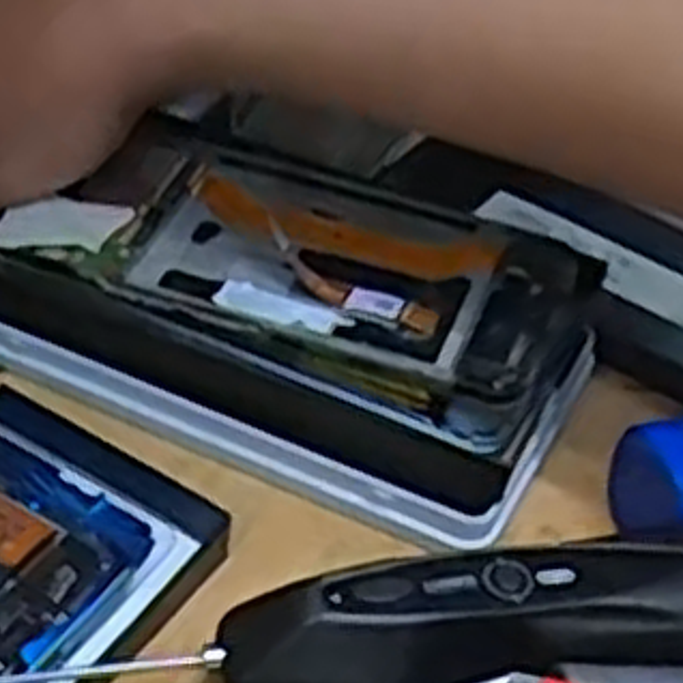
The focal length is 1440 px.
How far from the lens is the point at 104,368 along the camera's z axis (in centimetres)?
41.6

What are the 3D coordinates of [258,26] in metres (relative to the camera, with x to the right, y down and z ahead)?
(-0.021, -0.080, 0.372)

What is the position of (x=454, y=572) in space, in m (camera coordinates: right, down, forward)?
(0.026, 0.054, 0.337)

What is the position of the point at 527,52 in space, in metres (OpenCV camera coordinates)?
(0.044, -0.069, 0.353)

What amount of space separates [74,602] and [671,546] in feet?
0.481

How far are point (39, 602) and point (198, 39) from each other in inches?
5.89

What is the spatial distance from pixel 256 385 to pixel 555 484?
92 millimetres

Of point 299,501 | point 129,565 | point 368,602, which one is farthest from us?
point 299,501

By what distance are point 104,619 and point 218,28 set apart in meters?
0.153

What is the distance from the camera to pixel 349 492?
1.292 feet

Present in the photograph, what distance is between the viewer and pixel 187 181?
1.460 ft

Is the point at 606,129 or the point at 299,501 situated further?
the point at 299,501

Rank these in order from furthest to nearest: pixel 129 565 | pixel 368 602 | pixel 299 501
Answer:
pixel 299 501
pixel 129 565
pixel 368 602

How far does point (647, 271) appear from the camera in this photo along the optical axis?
48.7cm

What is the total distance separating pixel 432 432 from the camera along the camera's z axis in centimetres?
39.5

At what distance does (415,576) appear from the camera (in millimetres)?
334

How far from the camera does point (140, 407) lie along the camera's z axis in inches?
16.22

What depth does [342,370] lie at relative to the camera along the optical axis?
39.6 cm

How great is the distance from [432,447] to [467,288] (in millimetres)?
51

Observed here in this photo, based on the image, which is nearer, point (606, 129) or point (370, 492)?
point (606, 129)

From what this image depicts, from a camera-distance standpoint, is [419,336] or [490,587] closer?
[490,587]

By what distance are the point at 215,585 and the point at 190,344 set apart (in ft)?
0.230

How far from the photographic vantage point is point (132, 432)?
41.5 cm
